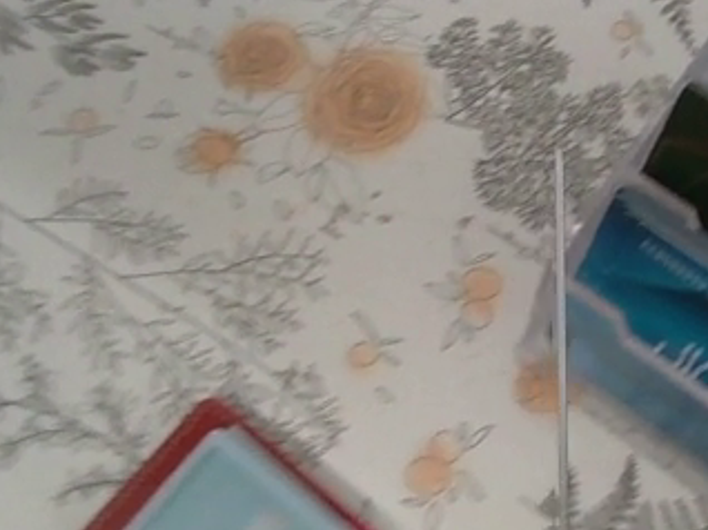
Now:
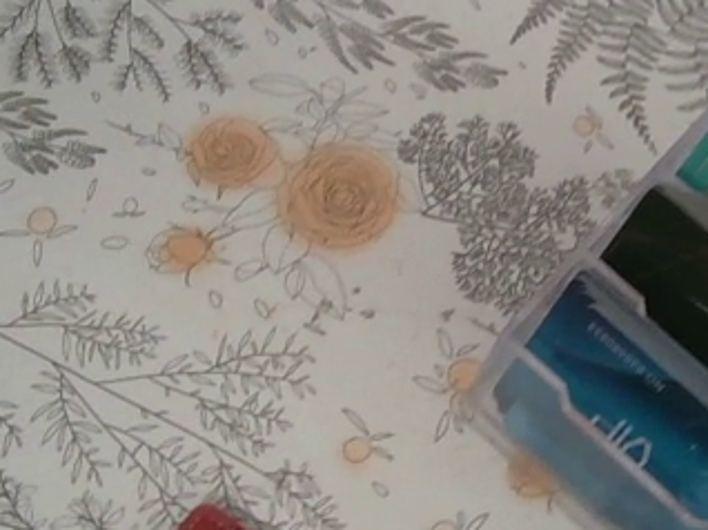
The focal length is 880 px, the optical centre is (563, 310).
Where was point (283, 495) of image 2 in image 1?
[289, 395]
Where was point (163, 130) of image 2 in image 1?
[200, 33]
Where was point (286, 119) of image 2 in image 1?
[318, 23]
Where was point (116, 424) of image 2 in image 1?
[137, 317]
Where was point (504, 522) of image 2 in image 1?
[508, 435]
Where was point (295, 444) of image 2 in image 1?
[304, 345]
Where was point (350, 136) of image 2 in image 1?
[380, 41]
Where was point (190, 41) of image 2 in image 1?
out of view
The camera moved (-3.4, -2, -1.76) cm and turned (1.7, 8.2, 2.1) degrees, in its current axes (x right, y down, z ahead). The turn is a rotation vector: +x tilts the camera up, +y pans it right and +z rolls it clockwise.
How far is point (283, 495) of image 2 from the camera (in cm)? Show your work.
In image 1: (289, 395)
Lens distortion: small
Without the rotation = (289, 395) rotated by (-1.7, -8.2, -2.1) degrees = (146, 440)
Shift in x = 146 - 283 = -137 px
Pixels from centre = 146 - 563 = -417 px
Depth = (focal length × move right - pixels from centre × move ahead) / shift = (880 × (-3.4) - (-417) × (-1.76)) / (-137) = (-2992 - 733.92) / (-137) = -3725.92 / (-137) = 27.2 cm
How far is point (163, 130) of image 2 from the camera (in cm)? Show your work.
In image 1: (200, 33)
Lens distortion: small
Without the rotation = (200, 33) rotated by (-1.7, -8.2, -2.1) degrees = (36, 59)
Shift in x = 36 - 163 = -127 px
Pixels from centre = 36 - 563 = -527 px
Depth = (focal length × move right - pixels from centre × move ahead) / shift = (880 × (-3.4) - (-527) × (-1.76)) / (-127) = (-2992 - 927.52) / (-127) = -3919.52 / (-127) = 30.9 cm
